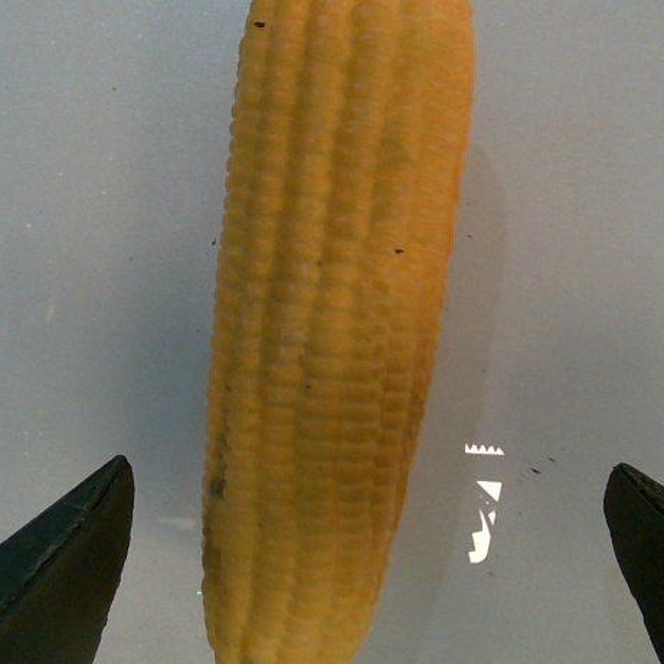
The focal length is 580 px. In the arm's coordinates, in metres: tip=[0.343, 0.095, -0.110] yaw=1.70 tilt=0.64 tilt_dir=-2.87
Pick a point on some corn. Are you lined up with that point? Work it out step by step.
Corn: at (355, 90)
Going straight down, the gripper lands at: (366, 480)
Gap right in the image ≈ -0.002 m
Gap up in the image ≈ 0.066 m
Image right, in the arm's axes = (cos(yaw), sin(yaw)) = (cos(1.70), sin(1.70)) = (-0.129, 0.992)
Image up, in the arm's axes = (-sin(yaw), cos(yaw)) = (-0.992, -0.129)
Move = gap right · image right + gap up · image up = -0.002 · (-0.129, 0.992) + 0.066 · (-0.992, -0.129) = (-0.065, -0.010) m
Goal = tip + move = (0.343, 0.095) + (-0.065, -0.010) = (0.278, 0.085) m
Distance to move = √((-0.065)² + (-0.010)²) = 0.066 m
Lined up (within 0.02 m)? 0.066 ≥ 0.02, so no
